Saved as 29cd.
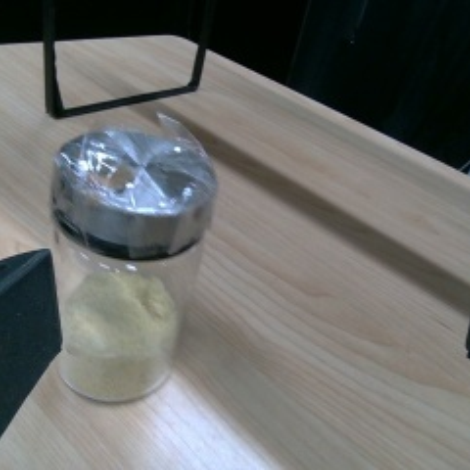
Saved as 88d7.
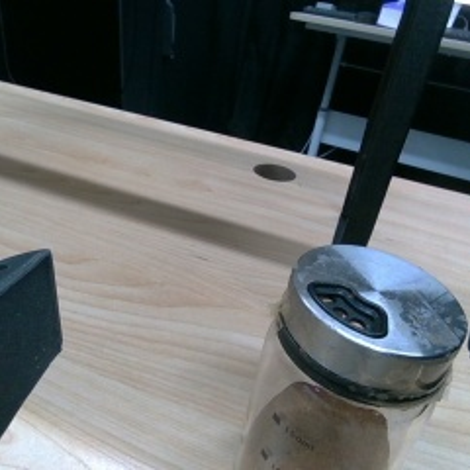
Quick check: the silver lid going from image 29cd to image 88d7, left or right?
right
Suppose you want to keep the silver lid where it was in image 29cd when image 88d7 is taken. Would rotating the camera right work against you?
no
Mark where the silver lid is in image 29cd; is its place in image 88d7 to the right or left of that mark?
right
